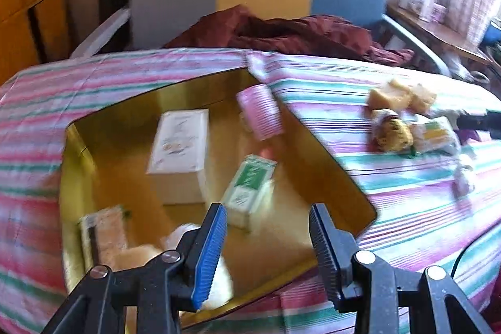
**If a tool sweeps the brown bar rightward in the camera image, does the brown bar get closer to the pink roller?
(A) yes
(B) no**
A

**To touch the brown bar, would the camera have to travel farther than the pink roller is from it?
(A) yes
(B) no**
B

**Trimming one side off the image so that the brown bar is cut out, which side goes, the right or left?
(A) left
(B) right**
A

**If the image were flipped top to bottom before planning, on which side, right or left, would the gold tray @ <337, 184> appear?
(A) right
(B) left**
A

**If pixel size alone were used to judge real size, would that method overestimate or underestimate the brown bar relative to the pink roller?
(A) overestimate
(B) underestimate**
A

